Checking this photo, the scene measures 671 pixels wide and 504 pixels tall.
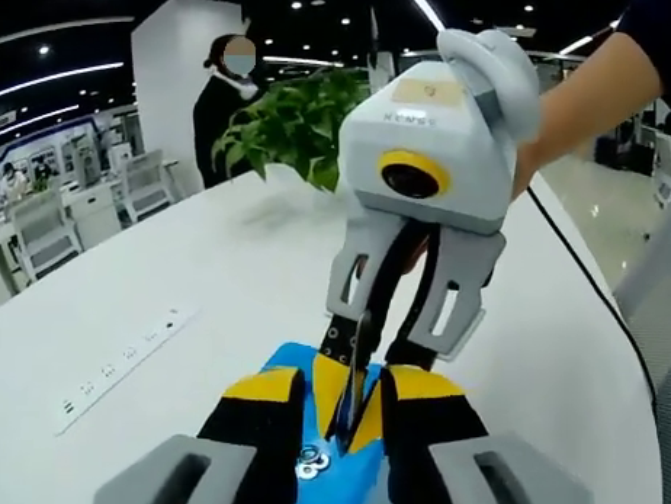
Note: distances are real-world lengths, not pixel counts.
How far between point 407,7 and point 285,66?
7.203 ft

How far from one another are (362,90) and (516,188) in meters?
0.588

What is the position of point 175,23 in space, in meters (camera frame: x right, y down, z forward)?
(-1.663, -2.276, 2.150)

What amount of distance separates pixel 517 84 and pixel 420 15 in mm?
5311

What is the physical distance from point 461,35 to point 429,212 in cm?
8.1

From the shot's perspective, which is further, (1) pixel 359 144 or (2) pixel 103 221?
(2) pixel 103 221

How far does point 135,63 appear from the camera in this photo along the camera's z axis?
2.552 m

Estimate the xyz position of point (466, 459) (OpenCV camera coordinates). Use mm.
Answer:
(29, 48, 54)

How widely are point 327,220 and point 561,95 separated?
0.559 m

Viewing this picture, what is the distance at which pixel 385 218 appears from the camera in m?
0.158

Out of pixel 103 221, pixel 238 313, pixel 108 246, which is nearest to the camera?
pixel 238 313

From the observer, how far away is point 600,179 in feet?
10.468

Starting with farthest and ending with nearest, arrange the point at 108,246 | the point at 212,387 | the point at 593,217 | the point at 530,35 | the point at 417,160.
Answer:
the point at 530,35
the point at 593,217
the point at 108,246
the point at 212,387
the point at 417,160

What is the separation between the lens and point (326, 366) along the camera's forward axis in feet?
0.485

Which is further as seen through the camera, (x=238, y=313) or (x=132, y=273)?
(x=132, y=273)

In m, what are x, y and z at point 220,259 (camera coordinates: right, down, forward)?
(-0.221, 0.016, 0.558)

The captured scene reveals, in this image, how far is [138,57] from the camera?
2.503 m

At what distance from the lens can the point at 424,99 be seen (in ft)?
0.305

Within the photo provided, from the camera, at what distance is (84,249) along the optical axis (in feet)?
5.947

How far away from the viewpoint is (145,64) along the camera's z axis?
2.499 metres

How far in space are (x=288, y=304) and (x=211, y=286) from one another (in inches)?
5.97

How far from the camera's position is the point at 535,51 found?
390.4 cm

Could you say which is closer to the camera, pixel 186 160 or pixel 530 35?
pixel 186 160
